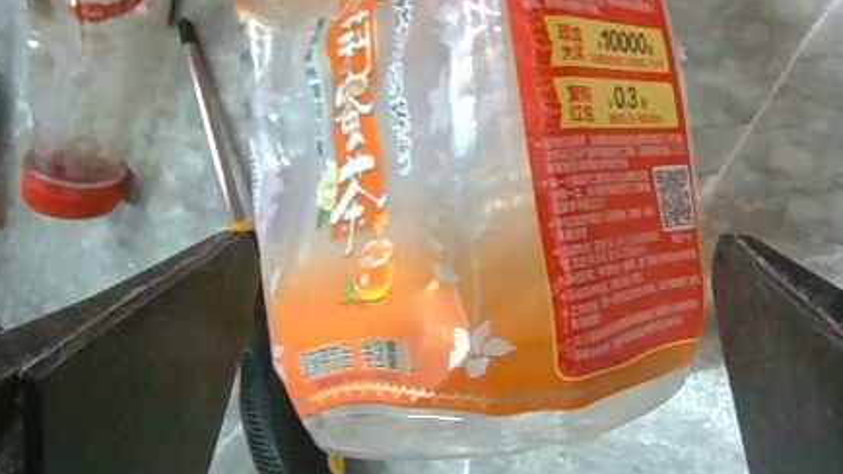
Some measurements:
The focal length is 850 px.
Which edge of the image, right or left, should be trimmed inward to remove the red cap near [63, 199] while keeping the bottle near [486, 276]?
Left.
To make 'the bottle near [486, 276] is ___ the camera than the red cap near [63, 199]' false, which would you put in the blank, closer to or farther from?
Farther from.
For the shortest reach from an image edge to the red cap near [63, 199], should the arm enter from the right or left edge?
Left.
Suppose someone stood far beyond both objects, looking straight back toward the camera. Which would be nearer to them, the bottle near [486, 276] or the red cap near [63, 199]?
The red cap.
